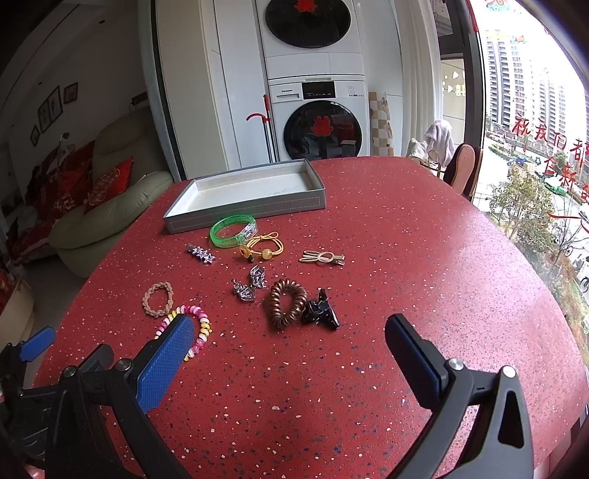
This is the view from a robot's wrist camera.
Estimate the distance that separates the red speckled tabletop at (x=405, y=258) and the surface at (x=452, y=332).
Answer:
I'd say 11.7 centimeters.
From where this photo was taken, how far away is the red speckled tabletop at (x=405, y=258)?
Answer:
Close to 26.0 centimeters.
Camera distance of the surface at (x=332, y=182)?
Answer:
Roughly 47.4 centimeters from the viewpoint.
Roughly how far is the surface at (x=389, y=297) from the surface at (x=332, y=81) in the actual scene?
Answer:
Roughly 136.3 centimeters in a straight line.
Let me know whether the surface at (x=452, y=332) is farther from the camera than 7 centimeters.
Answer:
Yes
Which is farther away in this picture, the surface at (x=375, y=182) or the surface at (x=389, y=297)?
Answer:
The surface at (x=375, y=182) is the farther one.
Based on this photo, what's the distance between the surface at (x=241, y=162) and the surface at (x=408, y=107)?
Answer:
approx 114.7 centimeters
